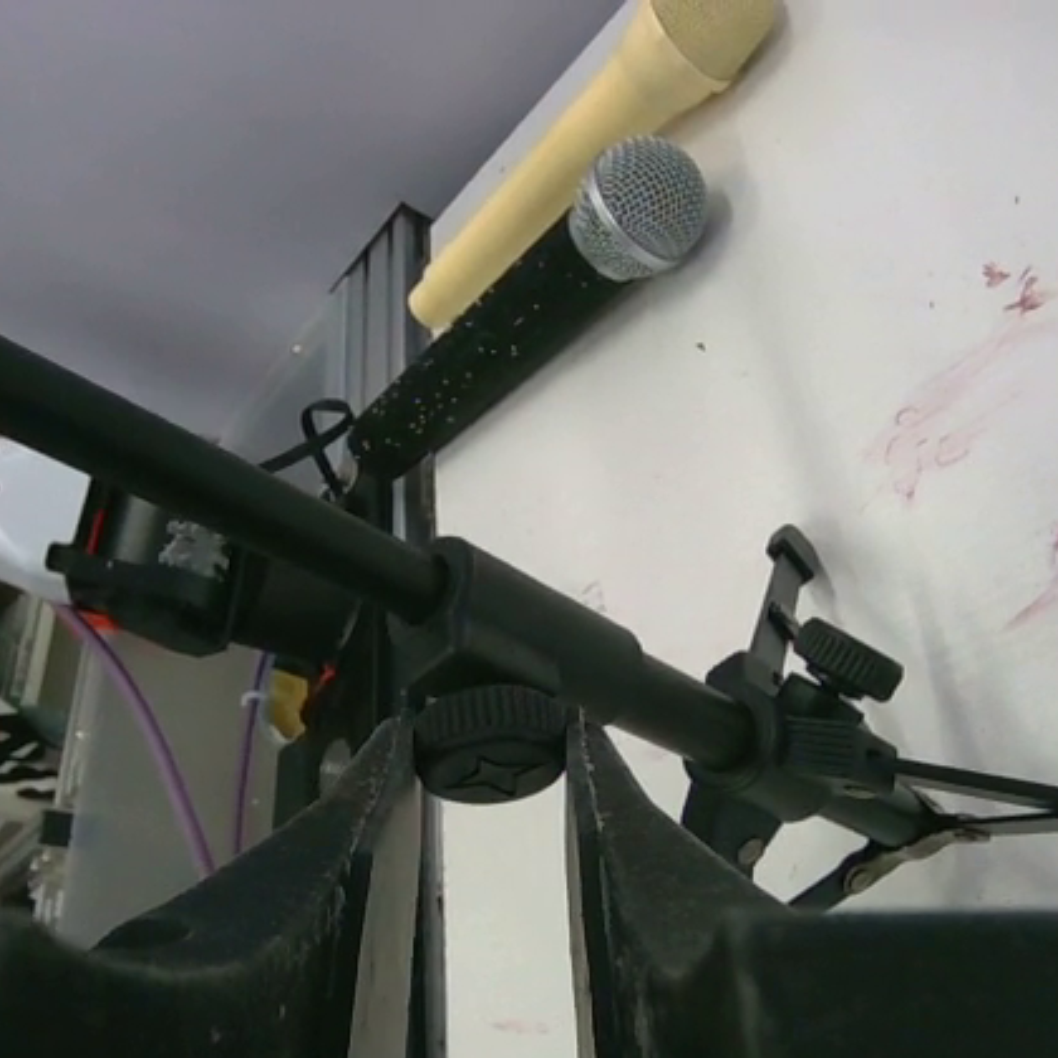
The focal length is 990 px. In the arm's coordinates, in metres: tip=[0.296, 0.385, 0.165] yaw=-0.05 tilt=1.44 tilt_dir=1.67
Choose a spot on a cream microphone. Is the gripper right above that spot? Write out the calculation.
Cream microphone: pixel (686, 49)
Going straight down, the gripper lands at: (497, 740)
Error right in the picture ~ -0.024 m (as if seen from straight overhead; perspective puts the point's pixel right of the landing spot)
Error up in the picture ~ 0.320 m
Picture right, in the arm's axes = (cos(yaw), sin(yaw)) = (cos(-0.05), sin(-0.05)) = (0.999, -0.050)
Picture up, in the arm's axes = (-sin(yaw), cos(yaw)) = (0.050, 0.999)
Move = error right * picture right + error up * picture up = -0.024 * (0.999, -0.050) + 0.320 * (0.050, 0.999) = (-0.008, 0.321) m
Goal = tip + move = (0.296, 0.385) + (-0.008, 0.321) = (0.288, 0.706) m
Length of the move = sqrt((-0.008)**2 + 0.321**2) = 0.321 m
Lined up (within 0.02 m)? 0.321 >= 0.02, so no
